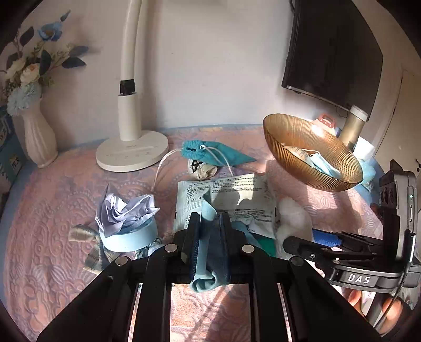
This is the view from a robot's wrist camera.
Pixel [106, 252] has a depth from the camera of 143 mm.
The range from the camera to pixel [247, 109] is 467 mm.
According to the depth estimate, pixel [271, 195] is 187 mm from the camera.
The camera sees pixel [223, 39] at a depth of 299 mm.
